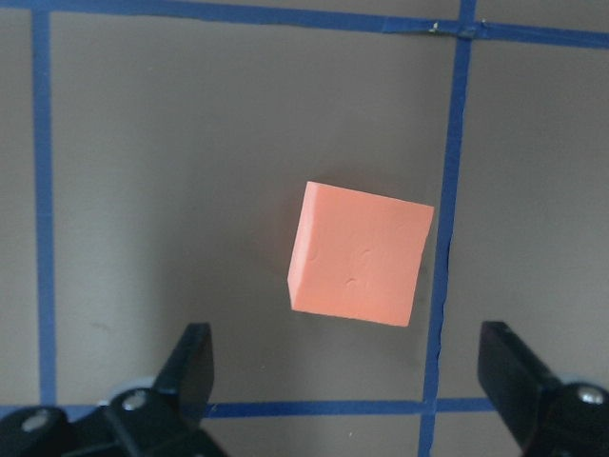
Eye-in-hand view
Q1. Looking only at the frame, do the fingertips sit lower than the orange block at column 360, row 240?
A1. Yes.

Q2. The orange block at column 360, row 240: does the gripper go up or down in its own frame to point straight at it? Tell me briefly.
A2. Go up.

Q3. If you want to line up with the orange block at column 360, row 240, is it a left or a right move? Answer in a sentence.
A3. For alignment with the orange block at column 360, row 240, the direction of travel is right.

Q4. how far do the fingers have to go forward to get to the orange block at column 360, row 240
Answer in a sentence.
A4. The along-axis distance from the fingertips to the orange block at column 360, row 240 works out to 6.1 centimeters.

